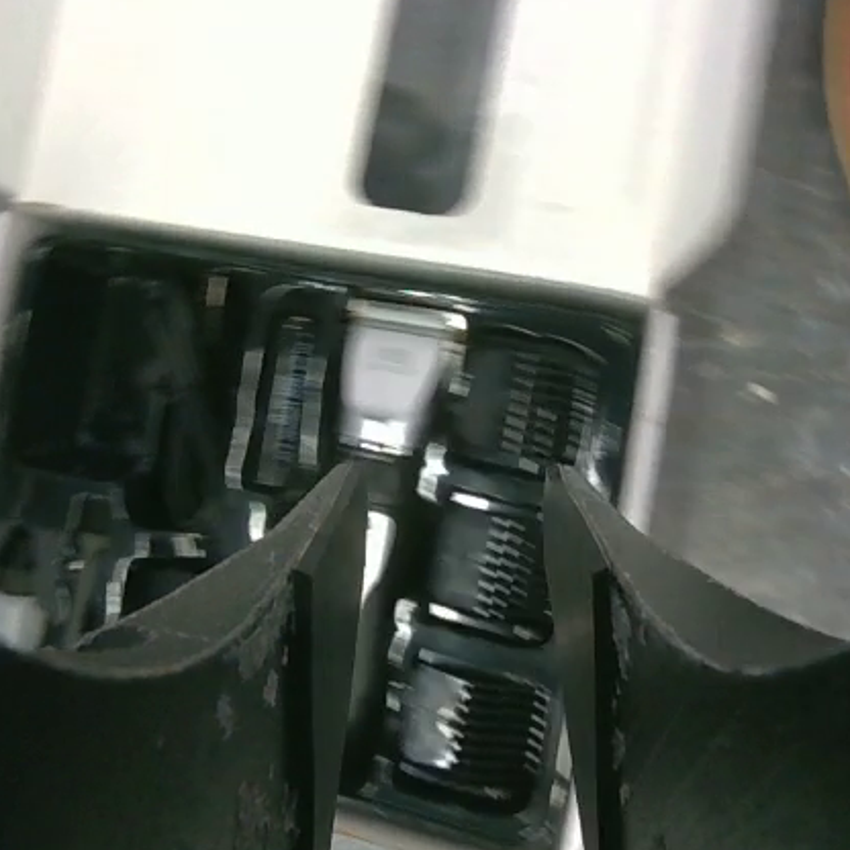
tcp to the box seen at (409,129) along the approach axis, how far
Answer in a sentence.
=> Along where the gripper points, the separation between its tips and the box seen at (409,129) is 17.9 cm.
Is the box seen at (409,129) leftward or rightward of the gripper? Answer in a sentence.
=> With the gripper as reference, the box seen at (409,129) sits to the left.
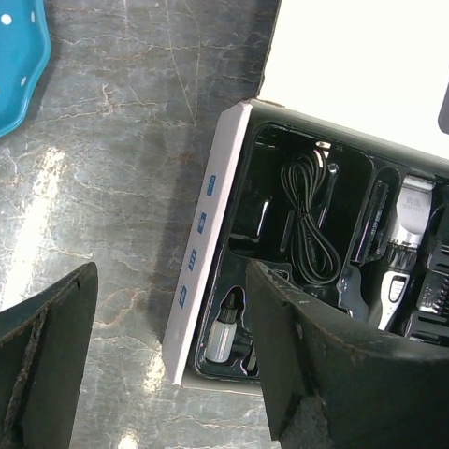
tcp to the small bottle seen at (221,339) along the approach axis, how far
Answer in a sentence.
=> Along where the gripper points, the separation between its tips and the small bottle seen at (221,339) is 2.9 cm.
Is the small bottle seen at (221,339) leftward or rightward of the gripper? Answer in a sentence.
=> With the gripper as reference, the small bottle seen at (221,339) sits to the right.
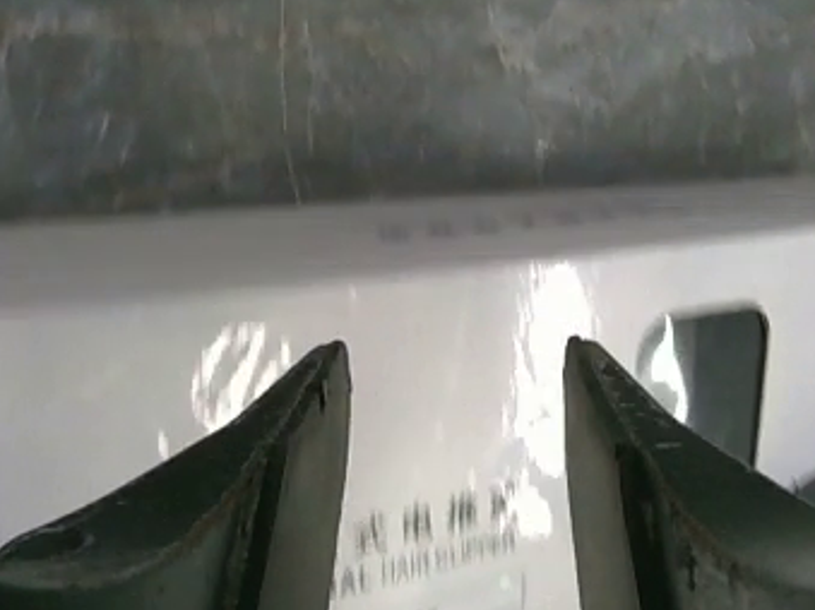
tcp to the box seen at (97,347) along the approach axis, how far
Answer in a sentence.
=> Along where the gripper points, the separation between its tips and the box seen at (97,347) is 0.9 cm.
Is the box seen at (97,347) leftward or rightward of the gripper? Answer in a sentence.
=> With the gripper as reference, the box seen at (97,347) sits to the left.
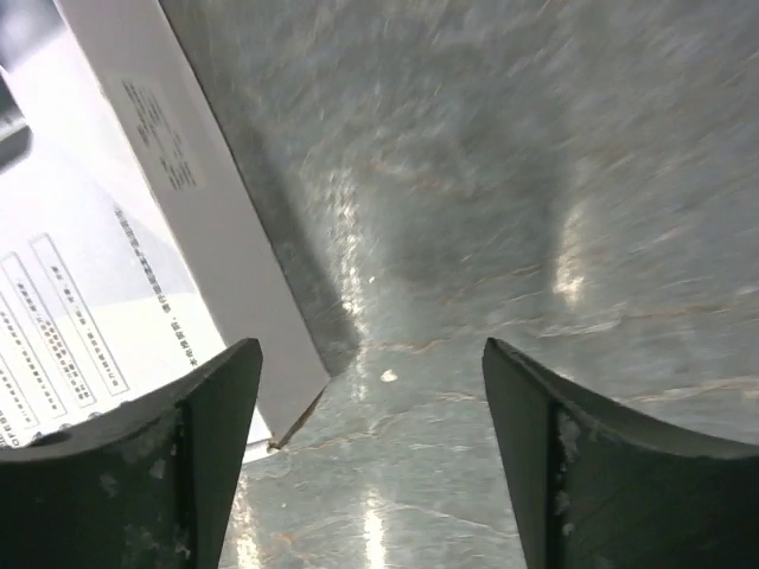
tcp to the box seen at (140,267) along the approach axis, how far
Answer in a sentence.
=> Along where the gripper points, the separation between its tips and the box seen at (140,267) is 4.4 cm.
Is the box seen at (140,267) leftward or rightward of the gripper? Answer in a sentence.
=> With the gripper as reference, the box seen at (140,267) sits to the left.
